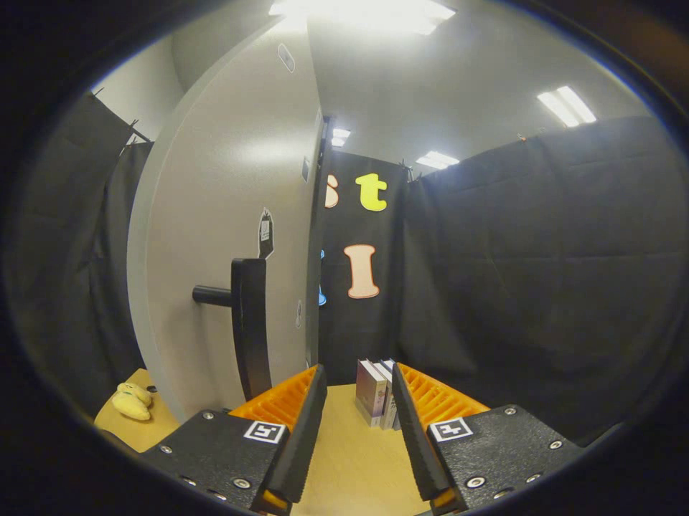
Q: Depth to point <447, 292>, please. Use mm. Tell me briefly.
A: Seen from the camera, point <447, 292> lies at a depth of 1034 mm.
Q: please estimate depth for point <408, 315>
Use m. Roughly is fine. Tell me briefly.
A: Looking through the camera, point <408, 315> is about 1.19 m away.
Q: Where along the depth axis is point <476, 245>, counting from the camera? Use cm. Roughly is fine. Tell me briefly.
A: The camera sees point <476, 245> at a depth of 90 cm.
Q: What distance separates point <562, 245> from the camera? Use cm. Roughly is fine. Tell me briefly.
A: Measured from the camera, point <562, 245> is 52 cm away.
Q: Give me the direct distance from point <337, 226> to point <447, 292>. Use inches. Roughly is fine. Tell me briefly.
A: Going straight from point <337, 226> to point <447, 292> covers 28 in.
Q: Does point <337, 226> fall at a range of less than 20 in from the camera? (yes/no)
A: No.
